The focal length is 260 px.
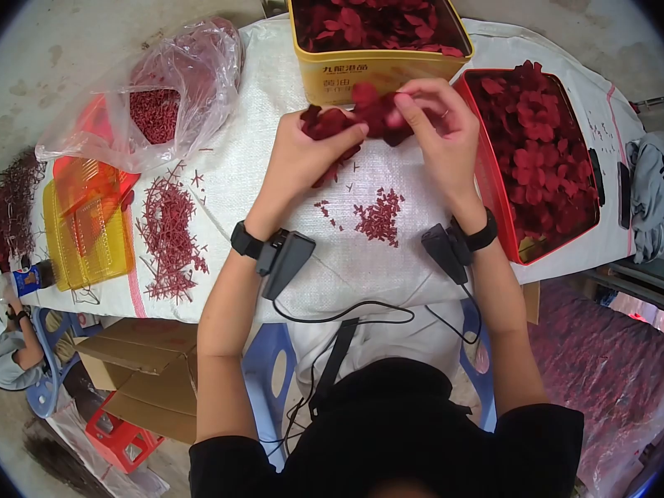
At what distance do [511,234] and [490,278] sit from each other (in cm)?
6.1

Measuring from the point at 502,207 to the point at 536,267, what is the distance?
0.152 meters

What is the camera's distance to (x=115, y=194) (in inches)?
11.48

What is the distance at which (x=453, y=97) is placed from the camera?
0.566 feet

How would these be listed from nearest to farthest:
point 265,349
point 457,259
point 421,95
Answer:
point 421,95
point 457,259
point 265,349

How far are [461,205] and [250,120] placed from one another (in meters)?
0.271

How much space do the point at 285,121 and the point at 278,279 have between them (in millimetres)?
155

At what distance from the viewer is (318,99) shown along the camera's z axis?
268mm

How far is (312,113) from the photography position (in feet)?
0.701

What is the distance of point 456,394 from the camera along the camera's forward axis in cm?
100.2

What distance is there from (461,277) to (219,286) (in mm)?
271

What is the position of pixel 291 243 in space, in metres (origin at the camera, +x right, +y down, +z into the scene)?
(-0.037, -0.005, 0.236)

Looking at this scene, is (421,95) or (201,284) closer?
(421,95)

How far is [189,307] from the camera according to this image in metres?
0.329

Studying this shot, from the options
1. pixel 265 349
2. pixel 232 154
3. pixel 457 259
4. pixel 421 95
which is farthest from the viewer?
pixel 265 349

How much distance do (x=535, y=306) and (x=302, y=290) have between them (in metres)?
0.692

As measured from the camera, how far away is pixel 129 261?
314 mm

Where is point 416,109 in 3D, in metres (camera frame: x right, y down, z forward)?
(0.073, -0.120, 0.189)

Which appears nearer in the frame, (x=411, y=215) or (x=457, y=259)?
(x=457, y=259)

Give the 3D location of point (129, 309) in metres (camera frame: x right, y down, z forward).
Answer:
(-0.345, 0.102, 0.325)

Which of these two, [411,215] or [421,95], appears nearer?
[421,95]

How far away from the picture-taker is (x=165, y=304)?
32.4 cm

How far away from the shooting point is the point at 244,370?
368 millimetres
